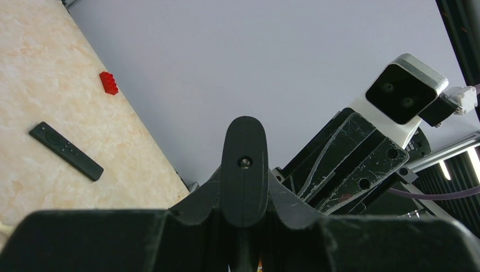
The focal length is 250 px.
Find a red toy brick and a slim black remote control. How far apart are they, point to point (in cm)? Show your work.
Red toy brick: pixel (107, 79), depth ≈ 70.6 cm
Slim black remote control: pixel (44, 133), depth ≈ 45.8 cm
Offset across the image ≈ 16.2 cm
Depth offset = 70.6 − 45.8 = 24.8 cm
Total distance = √(offset across the image² + depth offset²) = √(16.2² + 24.8²) = 29.6 cm
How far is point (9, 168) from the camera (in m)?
0.39
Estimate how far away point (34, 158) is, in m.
0.43
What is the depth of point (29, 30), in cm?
55.8
